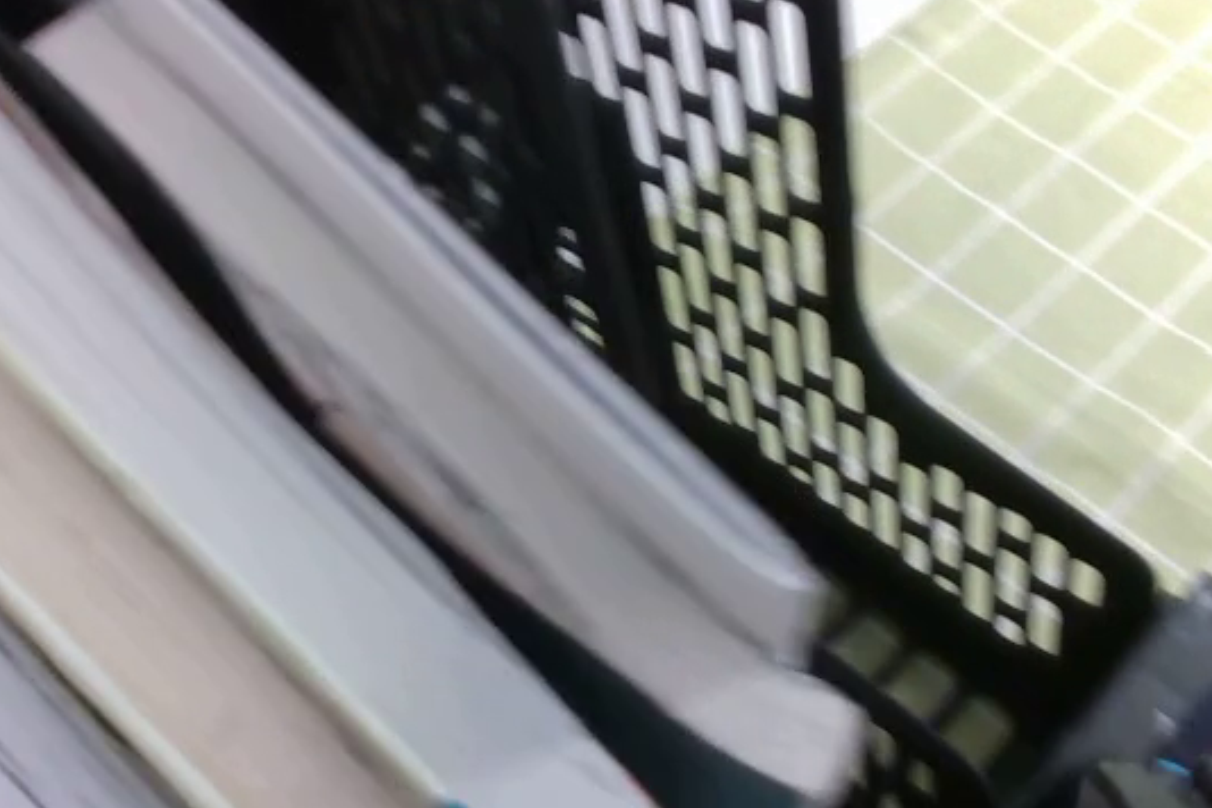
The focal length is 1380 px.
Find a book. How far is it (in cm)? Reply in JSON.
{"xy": [212, 579], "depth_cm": 19.2}
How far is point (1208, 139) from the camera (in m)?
0.65
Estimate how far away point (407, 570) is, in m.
0.20
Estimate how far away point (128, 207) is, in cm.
22.5
